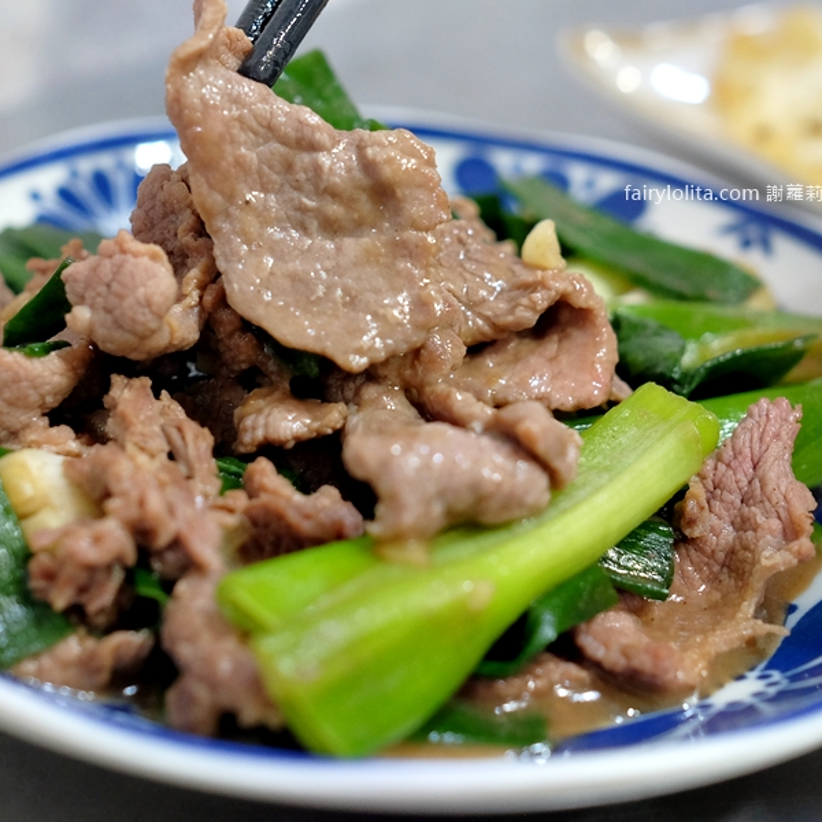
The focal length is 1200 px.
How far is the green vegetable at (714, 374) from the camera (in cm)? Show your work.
Opposite edges: (613, 317), (814, 339)
Real size ≈ 3.8 cm
Apparent size = √((814 − 613)² + (339 − 317)²) = 202 px
Distance from the camera = focal length × real size / apparent size = 1200 × 3.8 / 202 = 22.6 cm
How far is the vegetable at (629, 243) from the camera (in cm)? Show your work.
Opposite edges: (502, 183), (752, 294)
Real size ≈ 6.2 cm
Apparent size = √((752 − 502)² + (294 − 183)²) = 274 px
Distance from the camera = focal length × real size / apparent size = 1200 × 6.2 / 274 = 27.2 cm
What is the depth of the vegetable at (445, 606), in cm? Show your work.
Opposite edges: (250, 647), (718, 437)
Real size ≈ 7.3 cm
Apparent size = √((718 − 250)² + (647 − 437)²) = 513 px
Distance from the camera = focal length × real size / apparent size = 1200 × 7.3 / 513 = 17.1 cm
